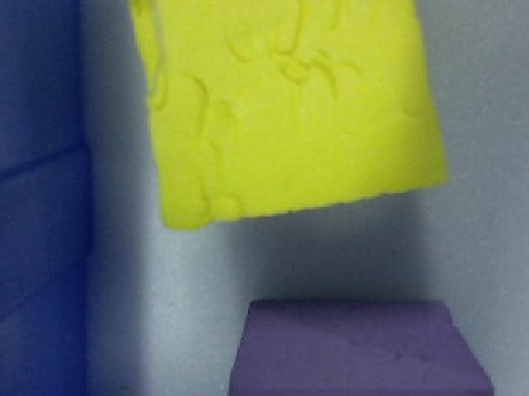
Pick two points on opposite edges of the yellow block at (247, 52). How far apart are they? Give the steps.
Actual span ≈ 5.3 cm
Opposite edges: (145, 71), (417, 23)
Apparent span = √((417 - 145)² + (71 - 23)²) = 276 px
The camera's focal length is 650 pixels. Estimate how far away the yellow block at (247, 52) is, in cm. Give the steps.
Depth = focal length × actual span / apparent span = 650 × 5.3 / 276 = 12.5 cm
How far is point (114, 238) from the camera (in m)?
0.19
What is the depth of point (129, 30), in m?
0.18
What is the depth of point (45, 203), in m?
0.17
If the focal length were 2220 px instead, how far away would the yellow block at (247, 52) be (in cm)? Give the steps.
Depth = focal length × actual span / apparent span = 2220 × 5.3 / 276 = 42.6 cm
